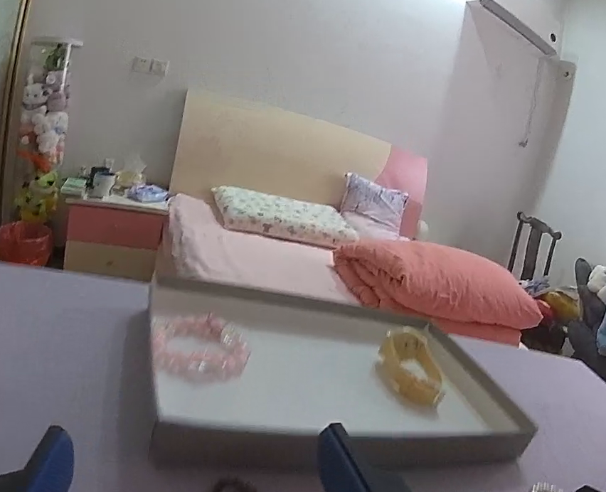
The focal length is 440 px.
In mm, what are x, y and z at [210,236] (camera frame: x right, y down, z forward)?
(-359, -40, 1684)

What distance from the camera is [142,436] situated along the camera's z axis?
0.23 meters

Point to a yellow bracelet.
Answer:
(407, 370)

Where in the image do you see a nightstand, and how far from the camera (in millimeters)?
(117, 227), 1813 millimeters

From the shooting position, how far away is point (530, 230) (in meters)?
2.62

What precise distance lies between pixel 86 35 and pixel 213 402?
7.048 ft

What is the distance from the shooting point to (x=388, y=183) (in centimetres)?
253.4

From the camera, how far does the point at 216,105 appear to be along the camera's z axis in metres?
2.10

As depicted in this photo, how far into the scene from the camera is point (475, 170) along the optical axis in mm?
2835

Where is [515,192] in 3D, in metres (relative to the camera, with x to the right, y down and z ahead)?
(1.624, -0.458, 3.029)

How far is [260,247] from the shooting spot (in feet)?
5.75

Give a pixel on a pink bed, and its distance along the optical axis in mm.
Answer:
(340, 259), 1749 mm

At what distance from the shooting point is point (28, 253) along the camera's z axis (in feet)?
5.20

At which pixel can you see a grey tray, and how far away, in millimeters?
(284, 444), 230 millimeters

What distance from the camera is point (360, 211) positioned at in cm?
239.0

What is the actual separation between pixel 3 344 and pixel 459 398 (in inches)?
16.38

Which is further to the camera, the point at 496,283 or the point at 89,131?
the point at 89,131

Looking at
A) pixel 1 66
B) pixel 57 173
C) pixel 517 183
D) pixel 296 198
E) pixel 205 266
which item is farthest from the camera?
pixel 517 183

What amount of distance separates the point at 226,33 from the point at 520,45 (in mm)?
2124

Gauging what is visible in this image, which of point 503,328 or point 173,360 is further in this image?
point 503,328

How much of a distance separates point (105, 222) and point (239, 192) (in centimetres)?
65.4

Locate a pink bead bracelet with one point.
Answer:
(201,343)
